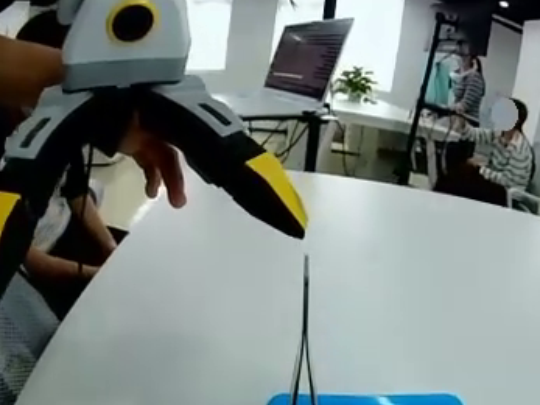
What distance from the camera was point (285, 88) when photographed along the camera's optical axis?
35.39 inches

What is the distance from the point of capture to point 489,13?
1.228m

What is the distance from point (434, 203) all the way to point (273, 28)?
3.916 m

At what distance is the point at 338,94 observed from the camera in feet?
9.887

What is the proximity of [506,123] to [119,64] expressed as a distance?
2.236 meters

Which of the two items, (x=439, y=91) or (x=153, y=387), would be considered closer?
(x=153, y=387)

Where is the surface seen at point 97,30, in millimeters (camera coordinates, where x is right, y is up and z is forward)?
(-94, 97, 143)

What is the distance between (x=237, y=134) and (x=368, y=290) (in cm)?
23.9

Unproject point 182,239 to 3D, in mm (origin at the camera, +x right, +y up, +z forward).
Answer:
(-113, -44, 413)

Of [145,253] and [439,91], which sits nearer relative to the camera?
[145,253]

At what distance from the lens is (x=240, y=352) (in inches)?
9.78

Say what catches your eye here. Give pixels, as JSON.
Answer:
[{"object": "tweezers", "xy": [305, 341]}]

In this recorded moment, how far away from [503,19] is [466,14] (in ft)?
10.066

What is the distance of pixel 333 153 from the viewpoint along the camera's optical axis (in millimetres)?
3395

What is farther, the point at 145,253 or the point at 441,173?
the point at 441,173

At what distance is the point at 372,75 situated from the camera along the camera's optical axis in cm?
308.0

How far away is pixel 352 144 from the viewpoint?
323.0 centimetres

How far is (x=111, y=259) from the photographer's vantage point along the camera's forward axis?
1.184 ft
